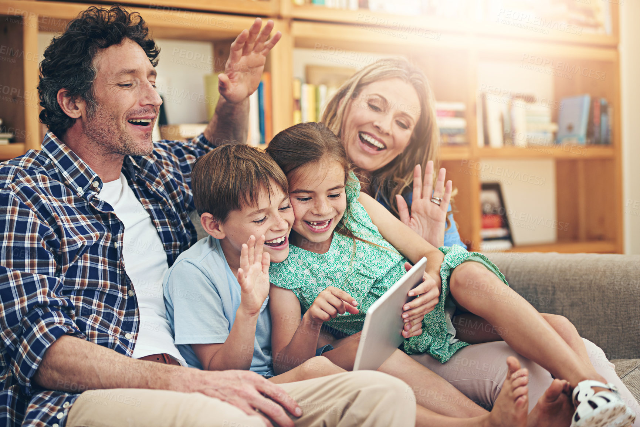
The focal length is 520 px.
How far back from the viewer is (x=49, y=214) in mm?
1124

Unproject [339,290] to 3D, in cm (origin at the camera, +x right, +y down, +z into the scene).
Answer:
(4, 16, 106)

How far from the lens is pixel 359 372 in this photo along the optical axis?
34.7 inches

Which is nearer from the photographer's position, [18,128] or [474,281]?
[474,281]

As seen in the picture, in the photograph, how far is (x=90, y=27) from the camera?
50.6 inches

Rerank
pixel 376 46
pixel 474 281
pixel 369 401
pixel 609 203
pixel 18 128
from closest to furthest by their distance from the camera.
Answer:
pixel 369 401 → pixel 474 281 → pixel 18 128 → pixel 376 46 → pixel 609 203

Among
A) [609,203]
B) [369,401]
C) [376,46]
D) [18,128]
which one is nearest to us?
[369,401]

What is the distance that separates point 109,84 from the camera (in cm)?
130

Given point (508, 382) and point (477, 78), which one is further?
point (477, 78)

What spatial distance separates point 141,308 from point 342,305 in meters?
0.51

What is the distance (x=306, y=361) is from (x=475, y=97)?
81.7 inches

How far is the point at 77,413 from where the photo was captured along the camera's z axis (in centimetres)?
95

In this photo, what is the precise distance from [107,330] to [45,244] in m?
0.23

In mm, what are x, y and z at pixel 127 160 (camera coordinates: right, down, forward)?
(-526, -144, 1409)

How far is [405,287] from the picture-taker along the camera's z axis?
1.02 metres

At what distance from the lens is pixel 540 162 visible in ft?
10.7

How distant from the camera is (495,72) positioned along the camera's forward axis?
123 inches

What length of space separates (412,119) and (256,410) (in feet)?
3.28

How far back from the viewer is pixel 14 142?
2029 millimetres

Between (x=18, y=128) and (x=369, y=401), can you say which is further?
(x=18, y=128)

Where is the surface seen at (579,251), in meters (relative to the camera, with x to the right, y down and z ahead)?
(1.50, 0.22, 2.97)

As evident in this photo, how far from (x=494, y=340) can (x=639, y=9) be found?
9.26 ft

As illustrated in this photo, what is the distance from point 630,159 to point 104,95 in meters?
3.06
